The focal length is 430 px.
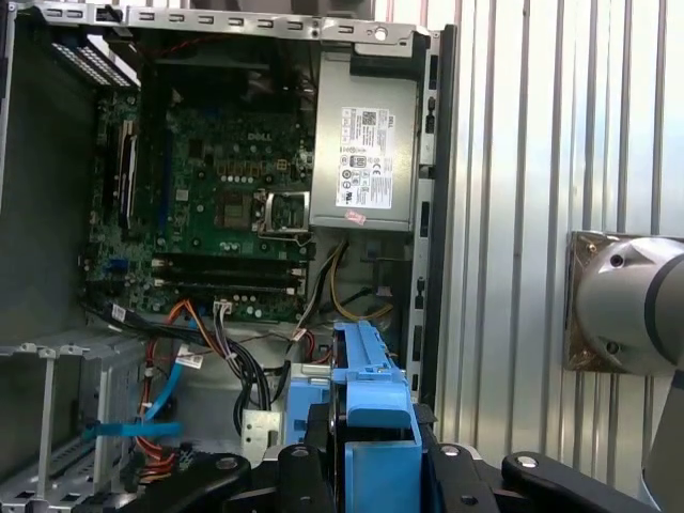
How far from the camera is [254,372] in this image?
40.2 cm

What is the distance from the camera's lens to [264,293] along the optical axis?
458mm

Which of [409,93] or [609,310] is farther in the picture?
[609,310]

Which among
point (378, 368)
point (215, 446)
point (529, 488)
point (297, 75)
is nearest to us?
point (529, 488)

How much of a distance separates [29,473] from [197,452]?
5.87 inches

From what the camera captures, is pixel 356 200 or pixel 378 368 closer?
pixel 378 368

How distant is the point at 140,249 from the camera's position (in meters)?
0.463

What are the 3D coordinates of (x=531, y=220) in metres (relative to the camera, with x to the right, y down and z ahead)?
(0.222, -0.047, 0.488)

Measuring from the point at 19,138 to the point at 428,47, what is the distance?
33.9cm

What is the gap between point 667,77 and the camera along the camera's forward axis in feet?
1.614

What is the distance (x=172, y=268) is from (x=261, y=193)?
125 millimetres

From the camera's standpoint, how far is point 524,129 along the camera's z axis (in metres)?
0.490

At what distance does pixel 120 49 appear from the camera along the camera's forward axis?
0.369m

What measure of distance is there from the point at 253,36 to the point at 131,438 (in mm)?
364

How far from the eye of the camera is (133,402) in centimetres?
38.5

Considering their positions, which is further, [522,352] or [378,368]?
[522,352]

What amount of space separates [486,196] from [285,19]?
29.5 centimetres

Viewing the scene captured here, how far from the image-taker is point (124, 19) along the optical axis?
0.311 m

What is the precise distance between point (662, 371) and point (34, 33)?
2.162 feet

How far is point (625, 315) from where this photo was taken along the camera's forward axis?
1.348 ft

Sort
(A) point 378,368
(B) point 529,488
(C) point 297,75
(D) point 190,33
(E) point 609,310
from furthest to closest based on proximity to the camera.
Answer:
(E) point 609,310, (C) point 297,75, (D) point 190,33, (A) point 378,368, (B) point 529,488

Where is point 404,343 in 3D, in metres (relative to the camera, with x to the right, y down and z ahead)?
(0.051, 0.065, 0.333)

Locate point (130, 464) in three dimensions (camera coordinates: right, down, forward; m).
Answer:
(-0.195, 0.190, 0.393)
